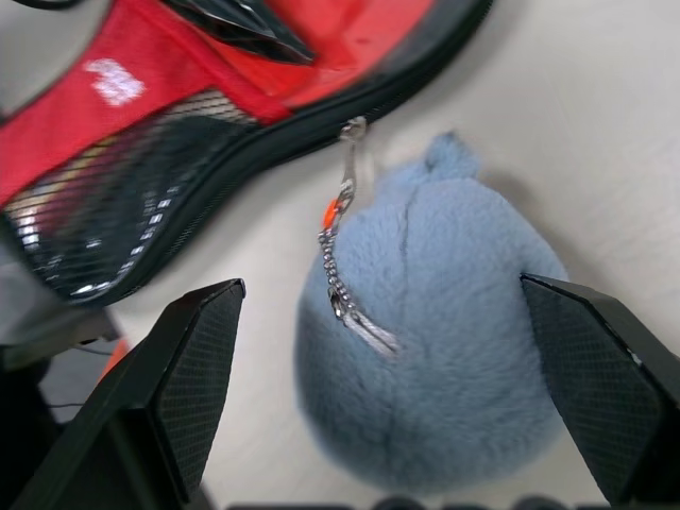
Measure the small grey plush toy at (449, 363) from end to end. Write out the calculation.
Real span ≈ 6.6 cm
Endpoints: (338, 229), (530, 459)
Span in the image = sqrt((530 - 338)^2 + (459 - 229)^2) = 300 px
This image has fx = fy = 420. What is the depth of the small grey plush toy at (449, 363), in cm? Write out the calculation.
Distance = focal length * real span / span in the image = 420 * 6.6 / 300 = 9.2 cm
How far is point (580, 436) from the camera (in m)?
0.078
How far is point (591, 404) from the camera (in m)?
0.075
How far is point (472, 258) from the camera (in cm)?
10.1
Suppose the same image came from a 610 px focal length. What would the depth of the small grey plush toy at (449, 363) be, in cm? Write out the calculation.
Distance = focal length * real span / span in the image = 610 * 6.6 / 300 = 13.4 cm
